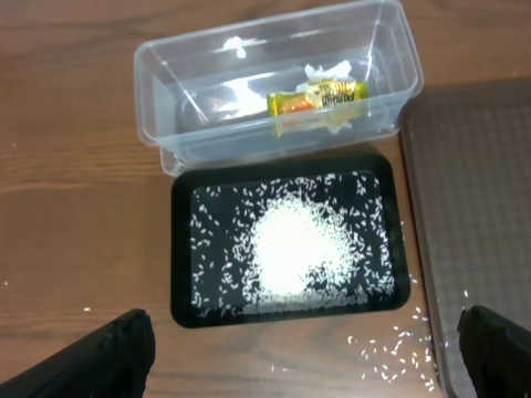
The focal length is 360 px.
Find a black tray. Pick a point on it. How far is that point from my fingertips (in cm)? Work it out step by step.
Where the fingertips would meet: at (300, 326), depth ≈ 9.5 cm
Black tray: at (230, 177), depth ≈ 46.1 cm
Ahead = object depth - fingertip depth = 46.1 - 9.5 = 36.6 cm
Right of the fingertips ≈ -9.3 cm
Down from the fingertips ≈ -6.2 cm
Distance = √(ahead² + right² + down²) = √(36.6² + (-9.3)² + (-6.2)²) = 38.3 cm
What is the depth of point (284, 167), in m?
0.45
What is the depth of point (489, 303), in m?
0.42
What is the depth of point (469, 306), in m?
0.42
